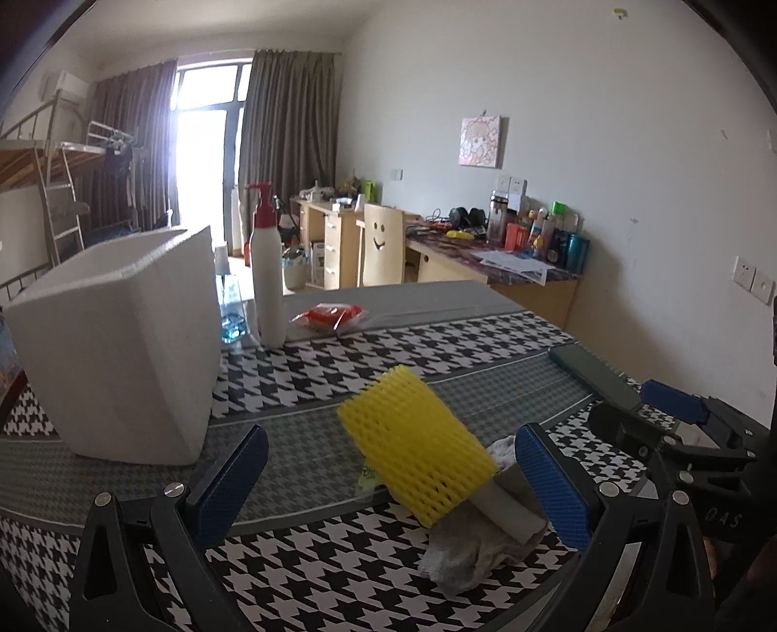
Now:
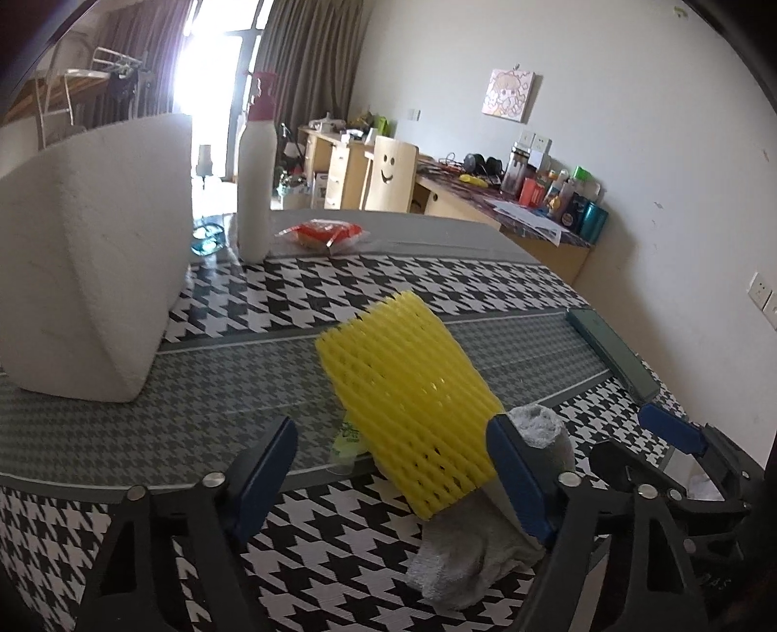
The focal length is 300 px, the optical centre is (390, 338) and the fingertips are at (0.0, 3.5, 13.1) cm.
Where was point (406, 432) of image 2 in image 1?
[407, 466]
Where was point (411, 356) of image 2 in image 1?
[405, 412]
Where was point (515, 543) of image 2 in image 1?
[504, 541]
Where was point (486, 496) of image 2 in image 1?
[475, 507]
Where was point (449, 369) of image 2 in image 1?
[435, 418]
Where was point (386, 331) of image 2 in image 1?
[386, 397]
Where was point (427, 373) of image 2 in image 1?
[418, 424]
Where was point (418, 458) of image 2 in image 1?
[418, 483]
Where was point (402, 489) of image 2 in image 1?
[410, 508]
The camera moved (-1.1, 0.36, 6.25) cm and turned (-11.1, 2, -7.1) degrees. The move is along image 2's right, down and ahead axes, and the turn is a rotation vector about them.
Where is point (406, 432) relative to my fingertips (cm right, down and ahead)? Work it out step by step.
In image 1: (407, 466)
Lens distortion: too large to triangulate
Depth: about 13.4 cm
Right of the camera = (x - centre x) * depth / focal length = (406 - 390) * 13.4 / 300 = 0.7 cm
Down from the camera = (y - centre y) * depth / focal length = (432 - 338) * 13.4 / 300 = 4.2 cm
From the fingertips = (right, down, depth) - fingertips = (0.7, 4.2, 13.4) - (0.0, 3.5, 13.1) = (0.7, 0.7, 0.3) cm
Would closing now pinch that exact spot? yes
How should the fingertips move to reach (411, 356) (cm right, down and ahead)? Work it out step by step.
In image 1: (405, 412)
Lens distortion: small
Without the rotation = (405, 412) rotated by (11.1, -2, 7.1) degrees = (389, 353)
Parallax in x = 389 - 411 = -22 px
Pixels from centre = 389 - 390 = -1 px
Depth = (focal length * move right - pixels from centre * move ahead) / parallax = (300 * (-1.1) - (-1) * 6.25) / (-22) = (-330 - (-6.25)) / (-22) = -323.75 / (-22) = 14.7 cm
Right of the camera = (x - centre x) * depth / focal length = (411 - 390) * 14.7 / 300 = 1.0 cm
Down from the camera = (y - centre y) * depth / focal length = (356 - 338) * 14.7 / 300 = 0.9 cm
From the fingertips = (right, down, depth) - fingertips = (1.0, 0.9, 14.7) - (0.0, 3.5, 13.1) = (1.0, -2.6, 1.6) cm
Would closing now pinch that exact spot? no
